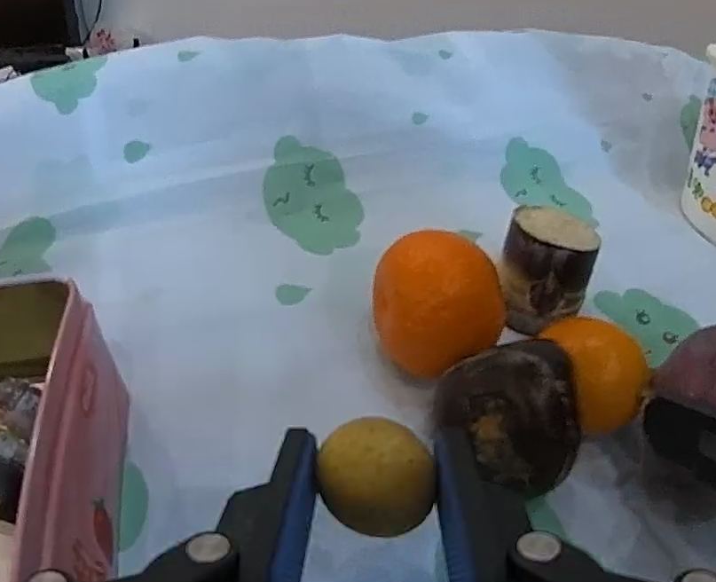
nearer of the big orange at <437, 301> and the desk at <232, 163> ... big orange
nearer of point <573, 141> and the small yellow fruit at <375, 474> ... small yellow fruit at <375, 474>
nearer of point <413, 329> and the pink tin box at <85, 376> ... pink tin box at <85, 376>
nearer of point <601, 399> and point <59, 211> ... point <601, 399>
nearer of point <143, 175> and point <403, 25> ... point <143, 175>
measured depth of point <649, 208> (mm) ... 268
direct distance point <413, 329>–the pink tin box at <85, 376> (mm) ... 95
